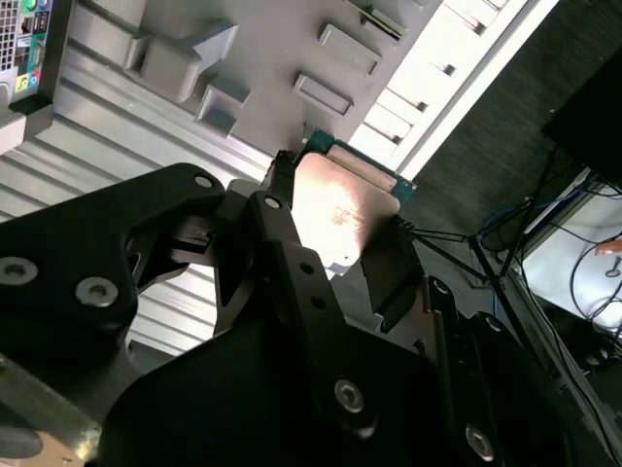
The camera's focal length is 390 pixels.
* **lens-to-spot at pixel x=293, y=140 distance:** 39.2 centimetres
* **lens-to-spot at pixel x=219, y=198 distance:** 10.4 centimetres
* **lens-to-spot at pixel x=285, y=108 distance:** 37.3 centimetres
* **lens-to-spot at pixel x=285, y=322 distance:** 7.5 centimetres
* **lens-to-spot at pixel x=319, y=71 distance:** 35.2 centimetres
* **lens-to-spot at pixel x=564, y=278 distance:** 137.8 centimetres
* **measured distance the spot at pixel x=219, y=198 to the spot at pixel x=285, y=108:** 29.1 centimetres
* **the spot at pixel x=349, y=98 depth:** 36.4 centimetres
